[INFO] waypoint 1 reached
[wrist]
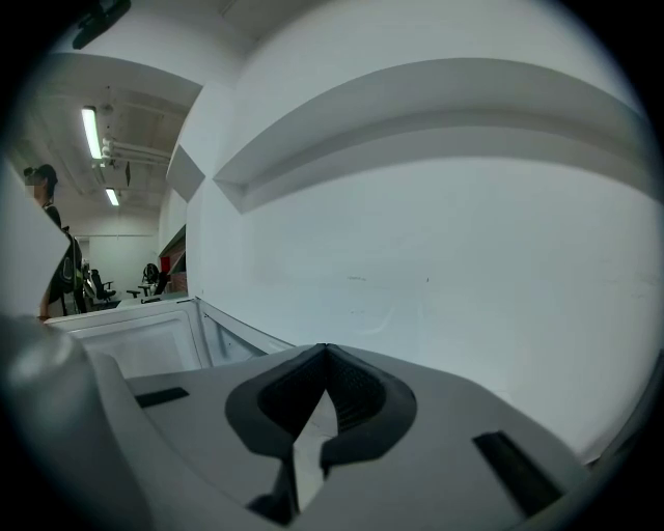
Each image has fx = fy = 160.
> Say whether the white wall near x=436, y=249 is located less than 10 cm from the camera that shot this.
no
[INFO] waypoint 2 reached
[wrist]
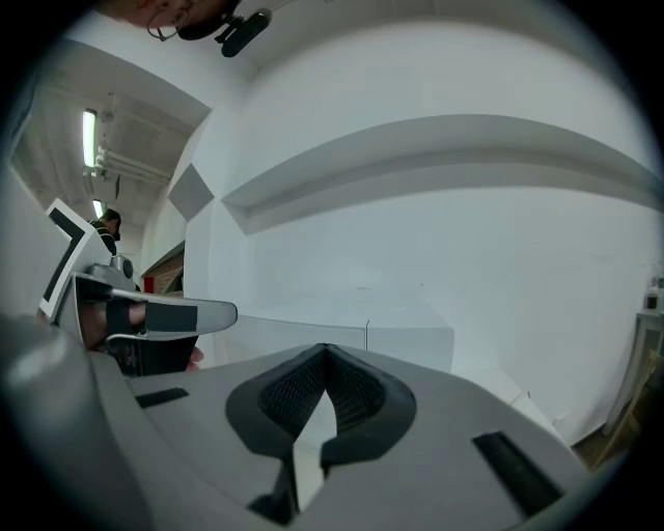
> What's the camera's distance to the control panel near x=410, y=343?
The picture puts the control panel near x=410, y=343 at a depth of 14.2 cm.
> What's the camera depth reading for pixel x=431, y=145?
Pixel x=431, y=145 has a depth from the camera of 39.3 cm.
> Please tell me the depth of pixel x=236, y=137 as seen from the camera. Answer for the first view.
Pixel x=236, y=137 lies at roughly 43.2 cm from the camera.
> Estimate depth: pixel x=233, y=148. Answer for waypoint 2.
The camera's distance to pixel x=233, y=148 comes out to 62.8 cm.
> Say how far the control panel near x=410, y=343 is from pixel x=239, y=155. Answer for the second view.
The estimated distance from pixel x=239, y=155 to the control panel near x=410, y=343 is 92.3 cm.
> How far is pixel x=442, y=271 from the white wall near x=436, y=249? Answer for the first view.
The Euclidean distance from pixel x=442, y=271 to the white wall near x=436, y=249 measures 5.1 cm.
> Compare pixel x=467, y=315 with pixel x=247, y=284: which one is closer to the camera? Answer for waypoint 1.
Between pixel x=467, y=315 and pixel x=247, y=284, the one that comes first in depth is pixel x=467, y=315.
